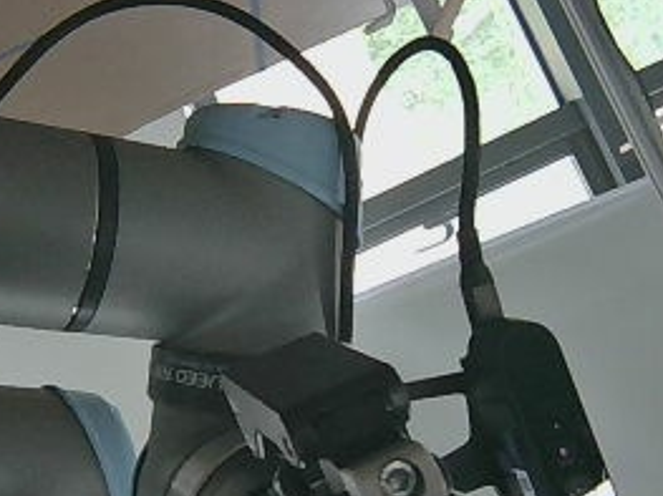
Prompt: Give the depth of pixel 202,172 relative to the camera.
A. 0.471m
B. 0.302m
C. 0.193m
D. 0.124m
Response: A. 0.471m

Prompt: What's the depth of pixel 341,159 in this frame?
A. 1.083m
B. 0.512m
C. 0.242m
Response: B. 0.512m

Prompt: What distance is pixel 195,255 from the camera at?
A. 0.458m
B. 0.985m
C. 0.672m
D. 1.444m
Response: A. 0.458m

